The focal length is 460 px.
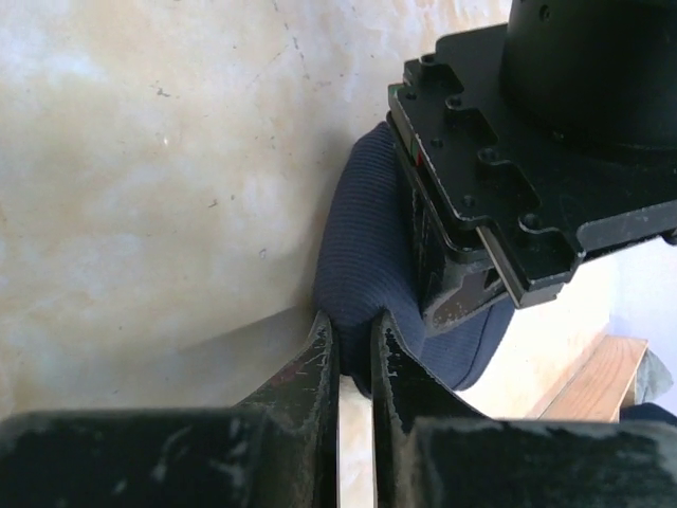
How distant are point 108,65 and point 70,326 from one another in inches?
2.37

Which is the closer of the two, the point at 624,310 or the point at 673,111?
the point at 673,111

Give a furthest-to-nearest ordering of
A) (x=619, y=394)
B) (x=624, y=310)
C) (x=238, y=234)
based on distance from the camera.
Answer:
1. (x=624, y=310)
2. (x=619, y=394)
3. (x=238, y=234)

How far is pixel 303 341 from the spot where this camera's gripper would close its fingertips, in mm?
24

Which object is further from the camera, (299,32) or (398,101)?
(299,32)

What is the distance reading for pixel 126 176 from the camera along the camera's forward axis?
0.370ft

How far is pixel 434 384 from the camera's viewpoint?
86 mm

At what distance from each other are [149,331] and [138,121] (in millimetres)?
52

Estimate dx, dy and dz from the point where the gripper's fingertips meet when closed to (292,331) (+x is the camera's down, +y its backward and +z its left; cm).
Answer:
(0.5, -0.7, 2.3)

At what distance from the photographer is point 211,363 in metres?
0.132

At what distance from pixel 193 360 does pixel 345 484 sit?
0.075 m

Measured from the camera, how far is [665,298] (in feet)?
1.842

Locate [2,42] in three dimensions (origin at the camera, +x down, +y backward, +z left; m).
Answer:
(-0.041, -0.094, 0.066)

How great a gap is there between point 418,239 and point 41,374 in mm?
100

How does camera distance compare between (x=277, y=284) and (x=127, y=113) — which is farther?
(x=277, y=284)

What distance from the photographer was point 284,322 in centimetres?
15.3

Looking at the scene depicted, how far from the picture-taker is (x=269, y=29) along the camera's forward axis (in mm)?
143

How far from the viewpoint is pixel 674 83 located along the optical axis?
7.8 centimetres

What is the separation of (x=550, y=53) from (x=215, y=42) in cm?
8.9

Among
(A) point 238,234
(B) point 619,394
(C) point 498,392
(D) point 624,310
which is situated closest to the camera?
(A) point 238,234

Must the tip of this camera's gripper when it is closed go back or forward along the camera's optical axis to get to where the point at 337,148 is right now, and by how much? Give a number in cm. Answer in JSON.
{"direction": "forward", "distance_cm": 2.0}

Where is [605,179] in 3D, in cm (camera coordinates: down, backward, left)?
(-1.5, -9.0, -5.5)

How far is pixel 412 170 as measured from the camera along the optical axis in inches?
4.89

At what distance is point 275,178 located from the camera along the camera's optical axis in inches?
5.80

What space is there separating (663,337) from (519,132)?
0.624 meters

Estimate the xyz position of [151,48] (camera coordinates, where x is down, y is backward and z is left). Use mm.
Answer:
(-51, -116, 46)

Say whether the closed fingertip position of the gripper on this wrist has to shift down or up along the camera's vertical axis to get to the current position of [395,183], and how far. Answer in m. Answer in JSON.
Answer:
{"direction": "up", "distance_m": 0.044}
